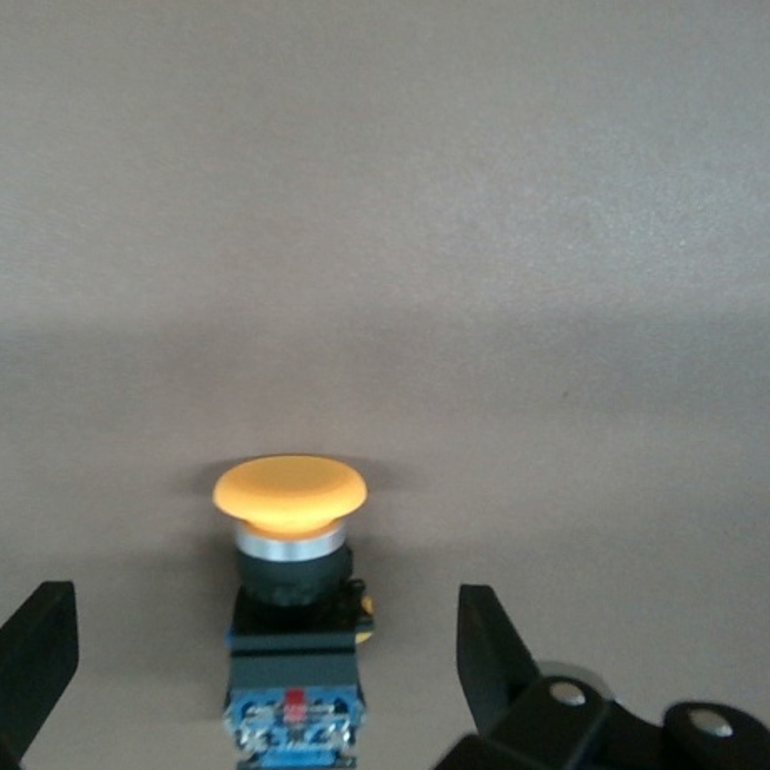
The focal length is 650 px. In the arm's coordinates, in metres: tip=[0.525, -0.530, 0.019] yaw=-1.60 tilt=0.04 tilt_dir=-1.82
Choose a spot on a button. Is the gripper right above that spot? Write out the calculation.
Button: pixel (289, 590)
Where the gripper would land: (266, 620)
Offset right in the image ≈ 0.007 m
Offset up in the image ≈ 0.008 m
Image right, in the arm's axes = (cos(yaw), sin(yaw)) = (cos(-1.60), sin(-1.60)) = (-0.029, -1.000)
Image up, in the arm's axes = (-sin(yaw), cos(yaw)) = (1.000, -0.029)
Move = offset right × image right + offset up × image up = 0.007 × (-0.029, -1.000) + 0.008 × (1.000, -0.029) = (0.008, -0.007) m
Goal = tip + move = (0.525, -0.530) + (0.008, -0.007) = (0.533, -0.537) m
Length of the move = √(0.008² + (-0.007)²) = 0.011 m
Lined up (within 0.02 m)? 0.011 < 0.02, so yes
